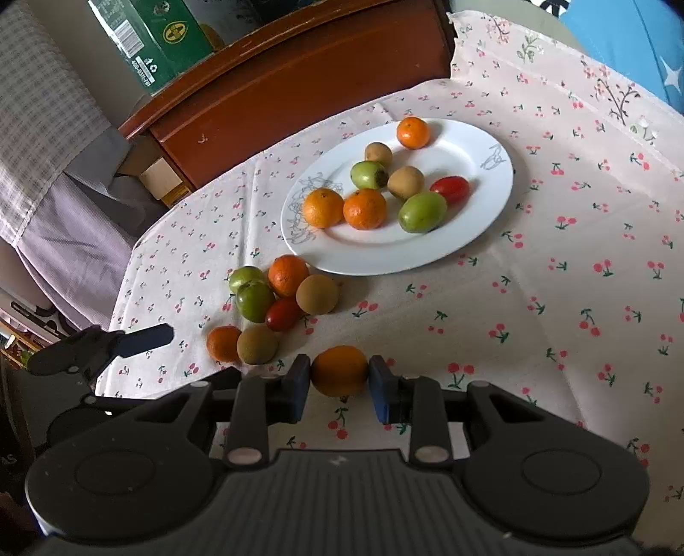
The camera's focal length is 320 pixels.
Which would the camera see as farther away: the brown wooden cabinet at (299,81) or the white plate at (467,222)? -> brown wooden cabinet
Estimate how far from the lens the tomato at (281,314) is. In metres, please. Digits only. -> 0.214
Judging by the image, how wide do you think the tomato at (281,314) is, in metres? Digits only. -> 0.026
